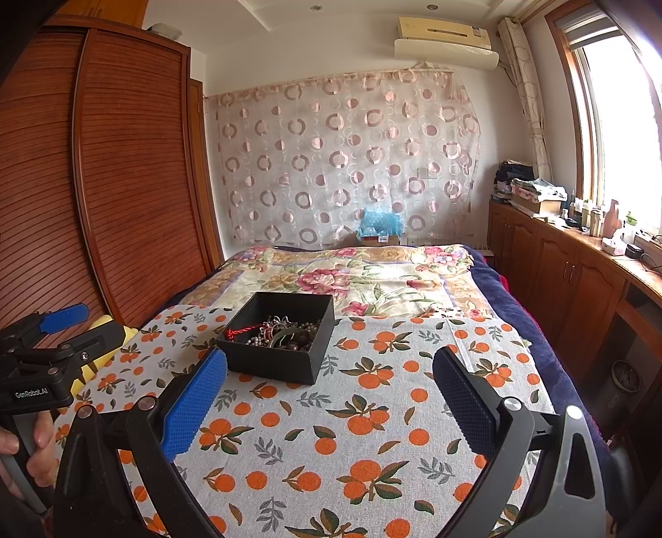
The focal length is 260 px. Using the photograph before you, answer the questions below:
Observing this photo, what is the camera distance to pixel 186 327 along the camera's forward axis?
1.381 ft

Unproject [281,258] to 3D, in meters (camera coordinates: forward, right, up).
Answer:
(1.486, -0.284, 0.124)

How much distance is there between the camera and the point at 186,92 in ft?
3.140

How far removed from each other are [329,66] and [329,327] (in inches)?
86.91

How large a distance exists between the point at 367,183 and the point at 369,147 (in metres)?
0.299

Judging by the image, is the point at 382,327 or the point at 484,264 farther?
the point at 484,264

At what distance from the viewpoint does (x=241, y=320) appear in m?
0.355

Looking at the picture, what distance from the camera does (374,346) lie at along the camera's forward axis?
0.346 metres

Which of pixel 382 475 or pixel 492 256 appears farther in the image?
pixel 492 256

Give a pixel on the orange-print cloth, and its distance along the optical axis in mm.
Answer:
(372, 414), 245 mm

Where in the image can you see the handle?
(27, 431)

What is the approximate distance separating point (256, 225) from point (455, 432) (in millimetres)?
2295

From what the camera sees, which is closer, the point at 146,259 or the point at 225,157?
the point at 146,259

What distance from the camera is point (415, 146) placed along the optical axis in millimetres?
1758

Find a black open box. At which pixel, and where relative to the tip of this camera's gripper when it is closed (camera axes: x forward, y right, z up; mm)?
(273, 366), offset (159, -69, -69)

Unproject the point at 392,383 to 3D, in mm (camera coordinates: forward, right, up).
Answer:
(283, 75, -125)

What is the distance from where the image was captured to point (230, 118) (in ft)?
6.015

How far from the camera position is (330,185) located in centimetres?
201.5

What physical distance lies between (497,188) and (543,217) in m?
0.675

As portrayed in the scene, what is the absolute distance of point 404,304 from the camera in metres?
0.948
